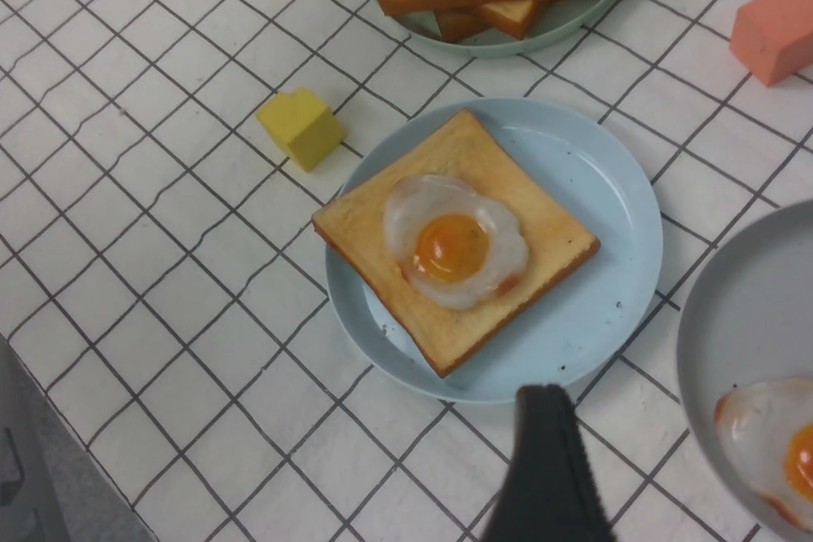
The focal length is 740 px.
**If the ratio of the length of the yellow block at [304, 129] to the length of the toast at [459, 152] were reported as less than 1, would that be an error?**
no

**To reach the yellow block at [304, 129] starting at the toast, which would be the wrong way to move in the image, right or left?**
right

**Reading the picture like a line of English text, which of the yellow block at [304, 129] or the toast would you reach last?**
the toast

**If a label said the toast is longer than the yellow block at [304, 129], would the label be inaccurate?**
no

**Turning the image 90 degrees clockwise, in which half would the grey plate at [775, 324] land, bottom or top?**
bottom

